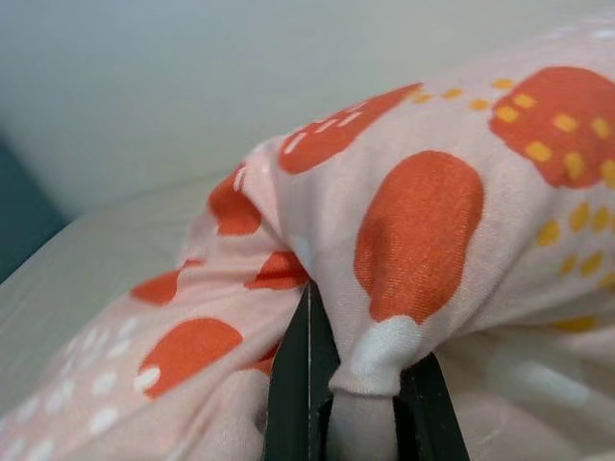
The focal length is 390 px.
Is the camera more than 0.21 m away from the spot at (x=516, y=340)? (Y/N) N
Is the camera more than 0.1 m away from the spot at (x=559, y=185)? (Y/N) N
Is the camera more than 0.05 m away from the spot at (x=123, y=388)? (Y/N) Y
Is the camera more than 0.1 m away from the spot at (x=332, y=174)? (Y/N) N
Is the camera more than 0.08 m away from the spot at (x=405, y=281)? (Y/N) N
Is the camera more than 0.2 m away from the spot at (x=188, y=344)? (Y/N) N
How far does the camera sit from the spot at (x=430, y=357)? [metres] Estimated at 0.071 m.
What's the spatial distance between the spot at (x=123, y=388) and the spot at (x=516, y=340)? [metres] My estimate is 0.100 m.
